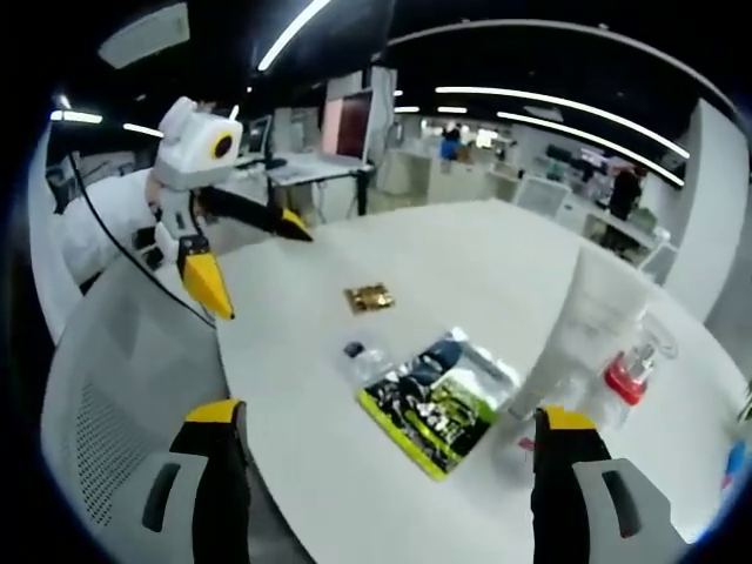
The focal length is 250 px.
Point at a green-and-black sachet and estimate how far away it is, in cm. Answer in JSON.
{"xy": [441, 396], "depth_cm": 23.7}
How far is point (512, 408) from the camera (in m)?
0.190
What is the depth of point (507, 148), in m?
3.452
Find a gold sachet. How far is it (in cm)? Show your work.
Position in the image: (369, 297)
Edges: (350, 302), (390, 294)
Apparent size = sqrt((390 - 350)^2 + (302 - 294)^2) = 41 px
Actual size ≈ 6.3 cm
Distance = focal length * actual size / apparent size = 250 * 6.3 / 41 = 38.4 cm
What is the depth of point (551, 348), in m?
0.149
